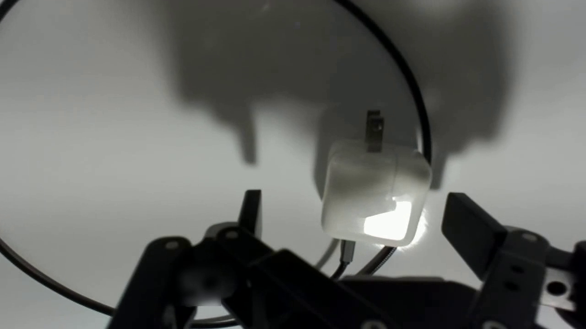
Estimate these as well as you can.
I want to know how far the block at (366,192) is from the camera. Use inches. Around 6.0 in.
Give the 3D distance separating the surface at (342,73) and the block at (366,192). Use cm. Around 5.9 cm.
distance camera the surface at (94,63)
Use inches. Around 7.0 in.
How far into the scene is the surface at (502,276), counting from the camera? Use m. Around 0.089 m.
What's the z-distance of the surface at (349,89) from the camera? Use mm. Around 167 mm.
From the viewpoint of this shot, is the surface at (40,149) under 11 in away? Yes.
